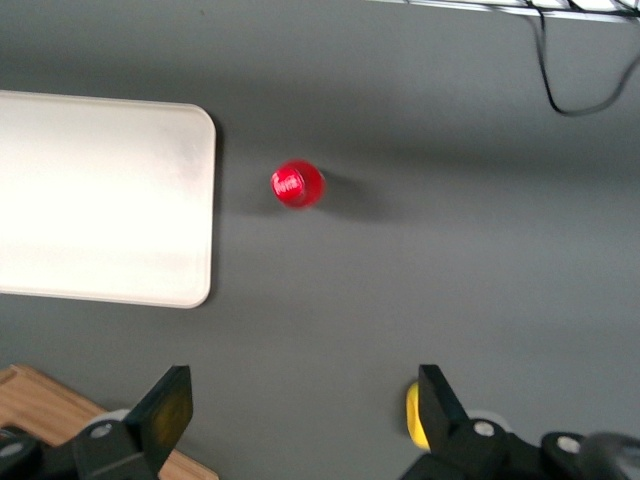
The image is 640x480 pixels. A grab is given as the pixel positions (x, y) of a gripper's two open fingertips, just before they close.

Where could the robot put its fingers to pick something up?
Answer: [[295, 218], [301, 155]]

